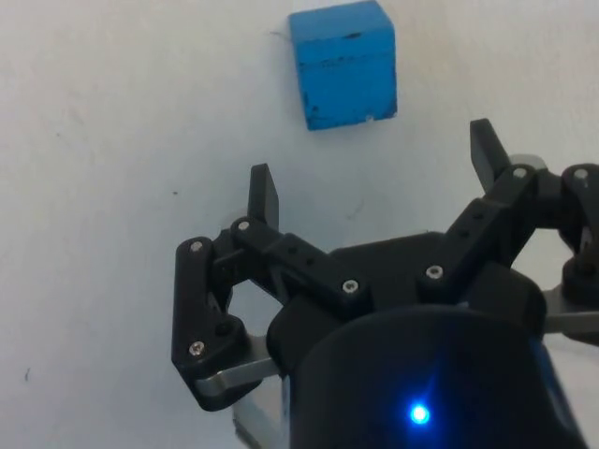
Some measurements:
Query: Estimate how far from the lens point column 138, row 225 is. (Unit: mm) Answer in JSON.
Result: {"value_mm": 394}
Query: Say the depth of the blue cube at column 343, row 64. (Unit: mm) Answer in JSON.
Result: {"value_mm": 289}
Query: Where along the depth axis is point column 103, row 216, counting from the camera? (Unit: mm) Answer in JSON.
Result: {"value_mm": 388}
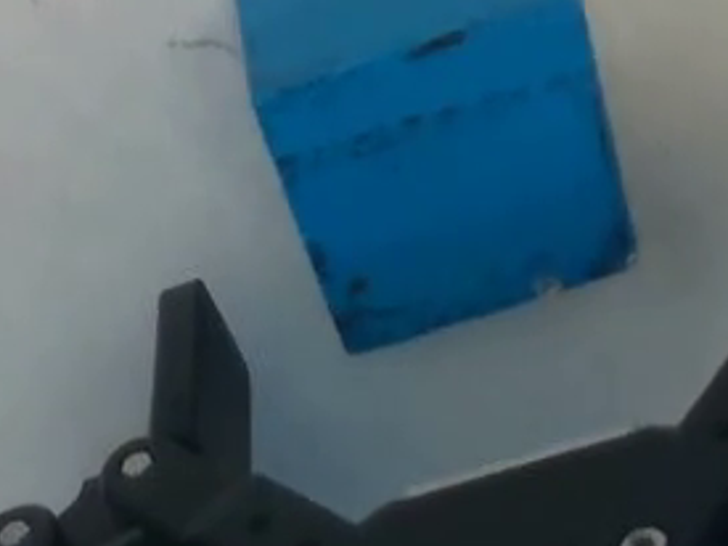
Query: Estimate how far from the lens point column 612, row 41 is. (Unit: mm) Answer in JSON.
Result: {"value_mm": 294}
Query: Say the depth of the blue cube at column 432, row 109. (Unit: mm) Answer in JSON.
Result: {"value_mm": 241}
Query: Where along the depth axis is point column 573, row 337, counting from the camera? (Unit: mm) Answer in JSON.
Result: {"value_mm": 324}
